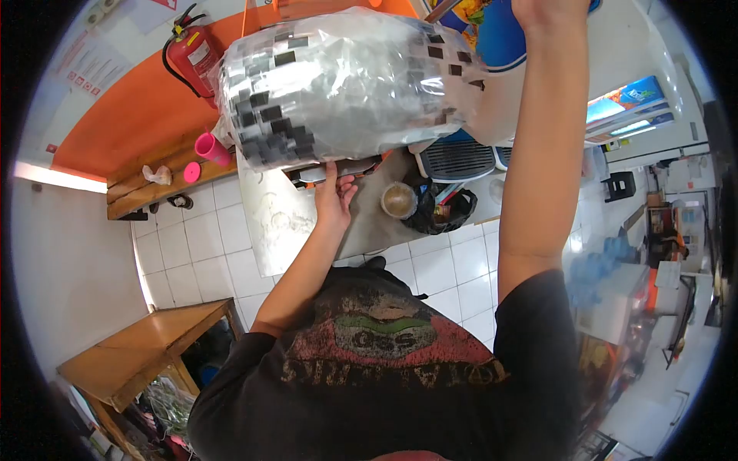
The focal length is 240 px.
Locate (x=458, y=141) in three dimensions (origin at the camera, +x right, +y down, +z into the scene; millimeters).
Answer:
(242, -239, 627)

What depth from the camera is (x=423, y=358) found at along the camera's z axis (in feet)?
0.727

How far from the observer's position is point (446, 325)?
29.9cm

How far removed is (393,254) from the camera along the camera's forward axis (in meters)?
1.518

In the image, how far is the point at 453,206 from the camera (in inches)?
27.60

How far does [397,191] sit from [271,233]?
0.365 m

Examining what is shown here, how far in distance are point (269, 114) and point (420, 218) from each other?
21.95 inches

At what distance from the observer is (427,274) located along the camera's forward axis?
1.579 metres

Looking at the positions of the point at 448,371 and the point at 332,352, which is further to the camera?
the point at 332,352

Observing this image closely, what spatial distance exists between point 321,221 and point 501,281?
1.056 ft

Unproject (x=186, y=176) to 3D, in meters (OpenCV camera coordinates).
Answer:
(-0.938, -0.240, 0.887)

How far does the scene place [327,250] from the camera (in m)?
0.431

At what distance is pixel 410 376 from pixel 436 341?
62 millimetres

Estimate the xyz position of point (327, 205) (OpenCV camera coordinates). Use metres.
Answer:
(-0.090, -0.037, 0.436)

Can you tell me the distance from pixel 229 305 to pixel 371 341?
141.8 cm

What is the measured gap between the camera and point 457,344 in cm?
24.4

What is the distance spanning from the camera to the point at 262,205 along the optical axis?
61.4cm

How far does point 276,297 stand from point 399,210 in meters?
0.356

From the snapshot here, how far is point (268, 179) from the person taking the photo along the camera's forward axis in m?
0.619
